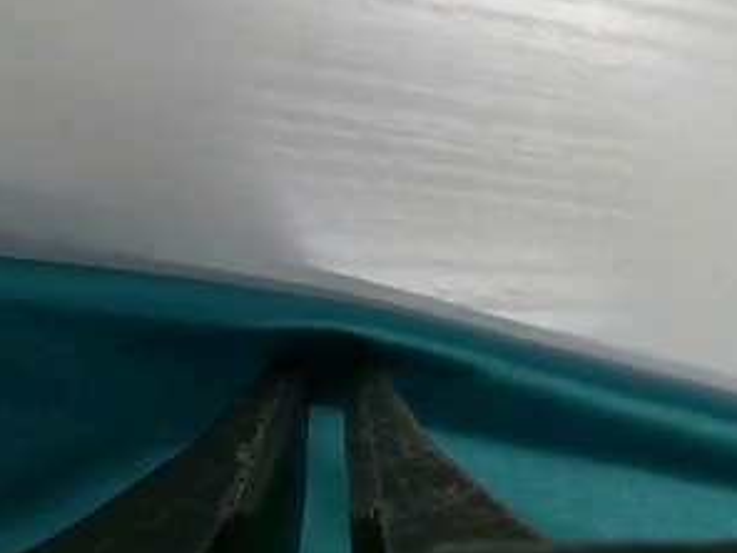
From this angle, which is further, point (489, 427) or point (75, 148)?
point (489, 427)

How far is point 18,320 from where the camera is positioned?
13.4 centimetres

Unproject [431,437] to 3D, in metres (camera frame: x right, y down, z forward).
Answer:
(0.007, 0.018, 0.108)

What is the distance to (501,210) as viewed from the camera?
151 mm

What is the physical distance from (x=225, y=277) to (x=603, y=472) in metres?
0.082

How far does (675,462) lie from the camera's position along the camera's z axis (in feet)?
0.605

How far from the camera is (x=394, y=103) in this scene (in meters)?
0.138

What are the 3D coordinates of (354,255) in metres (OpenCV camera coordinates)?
(-0.002, -0.003, 0.146)

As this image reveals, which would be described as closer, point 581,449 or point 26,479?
point 26,479

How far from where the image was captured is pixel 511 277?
6.17 inches

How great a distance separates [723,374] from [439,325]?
0.201 ft

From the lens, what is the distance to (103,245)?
0.133 meters

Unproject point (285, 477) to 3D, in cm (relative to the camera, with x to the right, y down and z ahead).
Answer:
(-1.1, 2.6, 12.6)

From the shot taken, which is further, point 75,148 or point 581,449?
point 581,449

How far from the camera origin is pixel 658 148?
0.156 meters

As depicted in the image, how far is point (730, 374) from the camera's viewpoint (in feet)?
0.596

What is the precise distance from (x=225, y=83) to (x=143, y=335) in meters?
0.039

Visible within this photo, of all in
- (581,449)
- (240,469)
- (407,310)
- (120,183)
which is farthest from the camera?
(581,449)

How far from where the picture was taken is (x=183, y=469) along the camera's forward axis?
0.336 ft

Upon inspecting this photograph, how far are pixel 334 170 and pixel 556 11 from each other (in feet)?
0.130

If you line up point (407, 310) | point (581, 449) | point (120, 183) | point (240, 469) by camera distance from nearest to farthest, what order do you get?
1. point (240, 469)
2. point (120, 183)
3. point (407, 310)
4. point (581, 449)

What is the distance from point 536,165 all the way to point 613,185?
15 mm

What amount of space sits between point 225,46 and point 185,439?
5.2cm
